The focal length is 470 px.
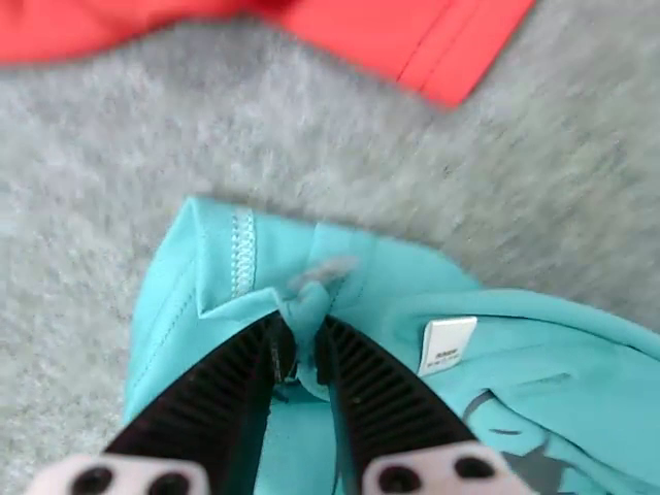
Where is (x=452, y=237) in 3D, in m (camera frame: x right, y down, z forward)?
(0.045, -0.002, 0.156)

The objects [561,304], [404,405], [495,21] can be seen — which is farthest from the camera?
[561,304]

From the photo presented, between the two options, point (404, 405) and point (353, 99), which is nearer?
point (404, 405)

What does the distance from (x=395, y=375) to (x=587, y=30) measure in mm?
113

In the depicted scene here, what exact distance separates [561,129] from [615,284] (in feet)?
0.197

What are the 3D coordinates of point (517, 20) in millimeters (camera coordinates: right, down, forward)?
(52, -59, 124)

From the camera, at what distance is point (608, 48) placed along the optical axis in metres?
0.137

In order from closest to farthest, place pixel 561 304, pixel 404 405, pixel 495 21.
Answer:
pixel 404 405 → pixel 495 21 → pixel 561 304

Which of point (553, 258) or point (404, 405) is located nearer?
point (404, 405)

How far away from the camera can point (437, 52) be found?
12.6cm

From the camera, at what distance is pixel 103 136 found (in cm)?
14.3

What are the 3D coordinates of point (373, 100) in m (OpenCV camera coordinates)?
(0.017, -0.043, 0.141)

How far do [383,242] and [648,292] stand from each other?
0.099 metres

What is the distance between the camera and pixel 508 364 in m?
0.157

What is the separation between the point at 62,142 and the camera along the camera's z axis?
0.143 m

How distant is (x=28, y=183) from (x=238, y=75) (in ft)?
0.244

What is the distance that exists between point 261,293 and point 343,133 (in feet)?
0.180

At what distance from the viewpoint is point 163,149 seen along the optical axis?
14.5cm

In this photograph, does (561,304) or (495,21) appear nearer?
(495,21)

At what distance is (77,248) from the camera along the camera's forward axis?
155mm

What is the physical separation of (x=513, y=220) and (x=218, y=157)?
9.7 centimetres

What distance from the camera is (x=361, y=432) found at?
8.6cm

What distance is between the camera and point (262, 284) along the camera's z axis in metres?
0.144
